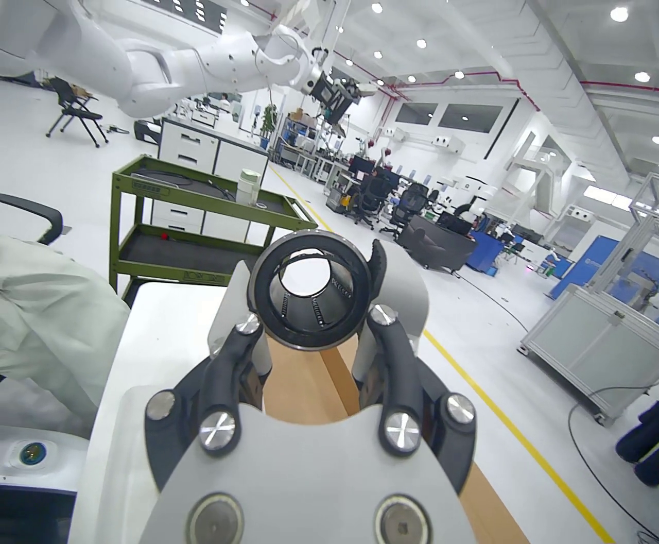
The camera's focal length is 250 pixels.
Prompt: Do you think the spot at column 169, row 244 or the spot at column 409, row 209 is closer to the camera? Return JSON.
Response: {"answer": "spot at column 169, row 244"}

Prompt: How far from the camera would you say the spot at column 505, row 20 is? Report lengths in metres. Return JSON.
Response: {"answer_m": 3.03}

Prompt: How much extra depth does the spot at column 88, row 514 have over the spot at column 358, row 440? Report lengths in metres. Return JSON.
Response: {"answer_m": 0.21}

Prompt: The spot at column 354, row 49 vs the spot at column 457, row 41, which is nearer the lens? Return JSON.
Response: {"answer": "spot at column 457, row 41"}

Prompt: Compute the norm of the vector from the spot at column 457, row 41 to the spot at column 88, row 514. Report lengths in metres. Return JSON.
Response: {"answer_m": 6.51}

